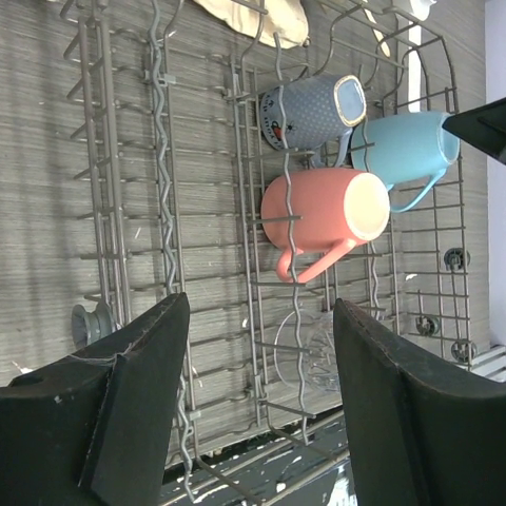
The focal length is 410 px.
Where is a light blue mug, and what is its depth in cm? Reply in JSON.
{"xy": [411, 148], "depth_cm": 45.3}
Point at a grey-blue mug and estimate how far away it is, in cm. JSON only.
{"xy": [323, 105], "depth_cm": 36.1}
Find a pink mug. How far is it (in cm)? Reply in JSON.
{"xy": [342, 205], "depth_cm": 33.6}
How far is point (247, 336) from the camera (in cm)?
40.6
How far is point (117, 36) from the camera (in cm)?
32.6
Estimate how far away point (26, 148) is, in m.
0.28
